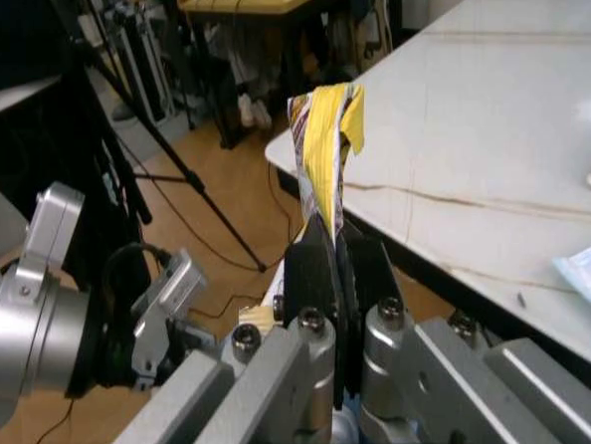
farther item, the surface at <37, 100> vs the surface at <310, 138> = surface at <37, 100>
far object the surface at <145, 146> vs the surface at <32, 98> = surface at <145, 146>
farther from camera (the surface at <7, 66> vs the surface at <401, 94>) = surface at <7, 66>
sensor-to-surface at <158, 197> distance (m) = 2.009
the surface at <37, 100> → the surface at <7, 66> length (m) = 0.058
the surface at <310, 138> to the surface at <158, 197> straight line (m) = 2.065
